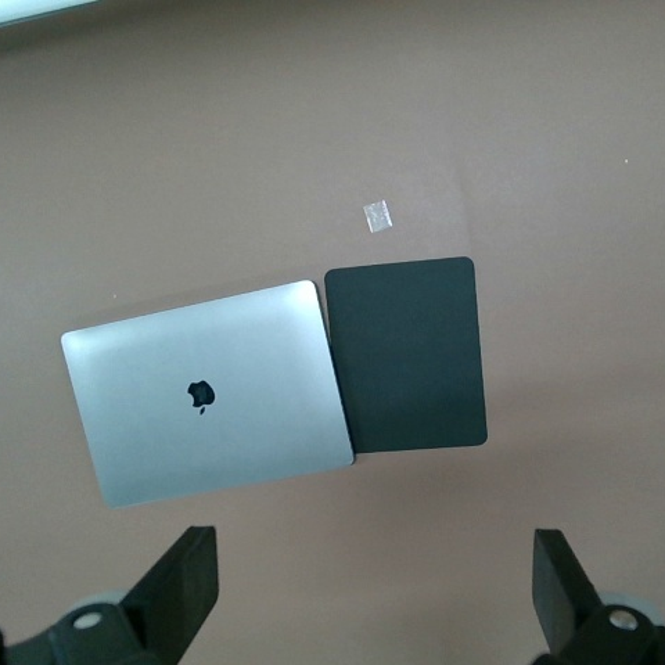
Edge to edge, how wide is the silver laptop at x=207, y=395?
A. 4 in
B. 12 in
C. 5 in
D. 8 in
Answer: D
Give me a length estimate for the silver laptop at x=207, y=395.
A. 3 in
B. 12 in
C. 6 in
D. 2 in
Answer: B
Looking at this photo, what's the depth of the silver laptop at x=207, y=395?
A. 23 in
B. 13 in
Answer: A
